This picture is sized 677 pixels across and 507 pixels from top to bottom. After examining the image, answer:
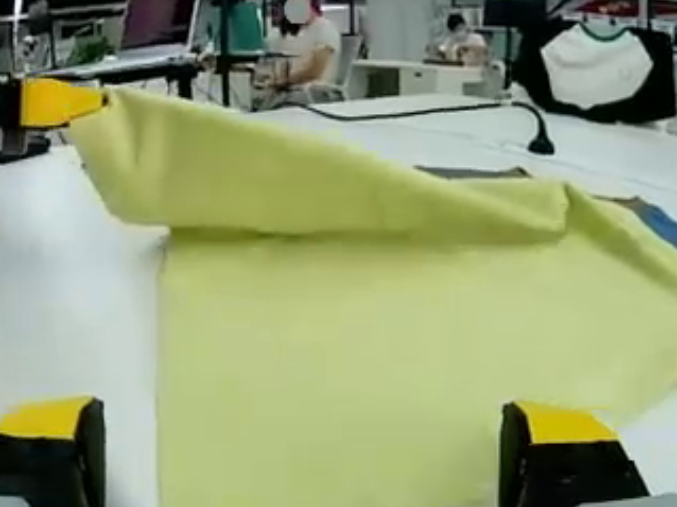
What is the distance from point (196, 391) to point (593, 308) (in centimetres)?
19.4

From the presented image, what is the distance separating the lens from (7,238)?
271mm

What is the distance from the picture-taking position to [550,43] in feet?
3.415

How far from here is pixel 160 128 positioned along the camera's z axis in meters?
0.227

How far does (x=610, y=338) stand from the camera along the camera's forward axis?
0.184m

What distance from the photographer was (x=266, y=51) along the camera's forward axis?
1.904m

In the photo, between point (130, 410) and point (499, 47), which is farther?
point (499, 47)

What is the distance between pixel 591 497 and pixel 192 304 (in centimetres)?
17.8

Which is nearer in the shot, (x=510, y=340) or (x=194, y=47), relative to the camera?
(x=510, y=340)

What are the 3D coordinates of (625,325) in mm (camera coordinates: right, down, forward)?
(146, 40, 192)

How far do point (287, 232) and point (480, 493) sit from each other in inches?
7.09

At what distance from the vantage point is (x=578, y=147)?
0.584 m

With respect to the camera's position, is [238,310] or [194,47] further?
[194,47]

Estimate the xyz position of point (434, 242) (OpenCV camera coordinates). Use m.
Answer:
(0.057, -0.006, 0.264)

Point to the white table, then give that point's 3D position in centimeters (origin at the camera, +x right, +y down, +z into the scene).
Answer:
(54, 315), at (-14.3, 3.5, 19.3)

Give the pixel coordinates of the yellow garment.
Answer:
[417, 331]

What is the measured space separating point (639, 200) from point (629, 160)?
0.245 metres

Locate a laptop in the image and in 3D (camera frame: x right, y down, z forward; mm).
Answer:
(162, 3), at (-386, -549, 823)

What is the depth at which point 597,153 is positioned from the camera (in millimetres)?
552

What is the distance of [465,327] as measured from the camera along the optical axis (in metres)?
0.198
